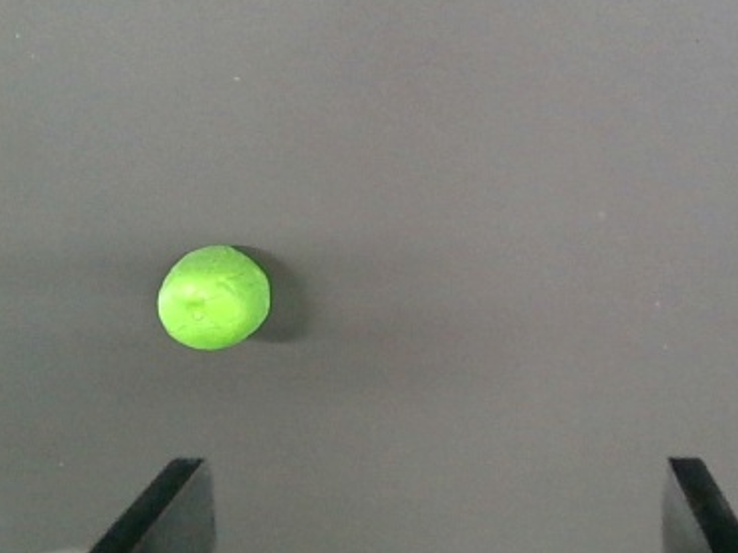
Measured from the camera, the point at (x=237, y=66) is 57.9 centimeters away.
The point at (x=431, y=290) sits 61.3 centimeters from the camera.
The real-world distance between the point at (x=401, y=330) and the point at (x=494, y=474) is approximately 15.1 centimeters.
